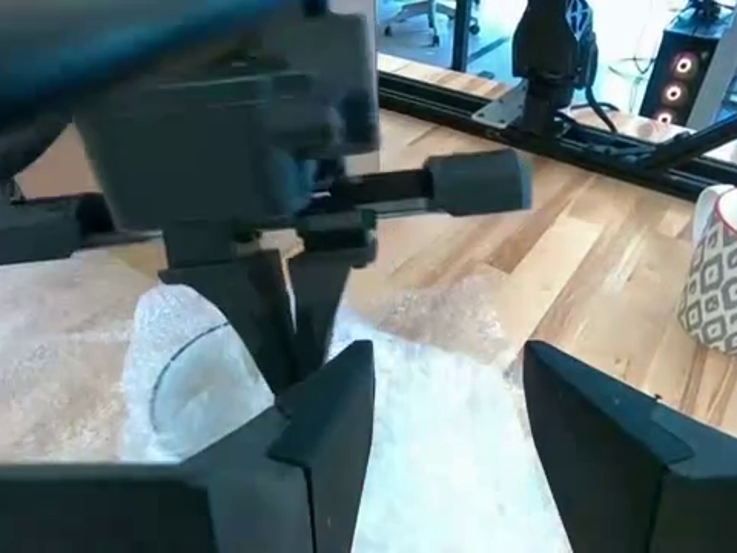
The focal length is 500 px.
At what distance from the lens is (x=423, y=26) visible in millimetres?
3606

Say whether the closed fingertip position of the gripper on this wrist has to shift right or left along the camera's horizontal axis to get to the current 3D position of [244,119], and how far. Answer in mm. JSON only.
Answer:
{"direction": "left", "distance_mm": 46}

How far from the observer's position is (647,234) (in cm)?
47.4

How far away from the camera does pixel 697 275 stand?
1.150ft

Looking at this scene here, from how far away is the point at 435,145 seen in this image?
63.1cm

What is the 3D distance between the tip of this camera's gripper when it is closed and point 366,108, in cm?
6.7

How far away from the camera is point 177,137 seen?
117 mm

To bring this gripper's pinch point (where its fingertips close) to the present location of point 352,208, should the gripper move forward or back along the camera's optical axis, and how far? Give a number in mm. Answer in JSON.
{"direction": "forward", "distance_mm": 71}

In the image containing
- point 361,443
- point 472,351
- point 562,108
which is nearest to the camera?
point 361,443

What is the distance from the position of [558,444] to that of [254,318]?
12.8 centimetres

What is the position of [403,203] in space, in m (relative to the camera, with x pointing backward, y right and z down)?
(-0.179, 0.013, -0.026)

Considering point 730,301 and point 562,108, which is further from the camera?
point 562,108

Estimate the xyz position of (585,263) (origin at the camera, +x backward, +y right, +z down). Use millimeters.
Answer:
(-447, 202, -12)

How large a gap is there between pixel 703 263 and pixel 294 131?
1.128 feet

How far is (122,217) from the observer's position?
124 millimetres

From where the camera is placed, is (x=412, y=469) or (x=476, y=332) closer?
(x=412, y=469)

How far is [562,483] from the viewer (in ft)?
0.274

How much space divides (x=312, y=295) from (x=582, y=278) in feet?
1.075

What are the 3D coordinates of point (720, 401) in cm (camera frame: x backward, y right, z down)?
(-33.2, 25.1, 8.9)

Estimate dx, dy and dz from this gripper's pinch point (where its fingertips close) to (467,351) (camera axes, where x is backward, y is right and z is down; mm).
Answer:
(-273, 58, 38)

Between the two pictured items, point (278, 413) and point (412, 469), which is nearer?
point (278, 413)

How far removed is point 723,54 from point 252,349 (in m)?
2.235

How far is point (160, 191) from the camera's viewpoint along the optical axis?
12.2 centimetres

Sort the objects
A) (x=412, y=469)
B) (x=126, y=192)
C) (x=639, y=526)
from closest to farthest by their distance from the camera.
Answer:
(x=639, y=526) < (x=126, y=192) < (x=412, y=469)

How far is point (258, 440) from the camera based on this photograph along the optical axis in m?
0.064

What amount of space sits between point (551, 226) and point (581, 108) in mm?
219
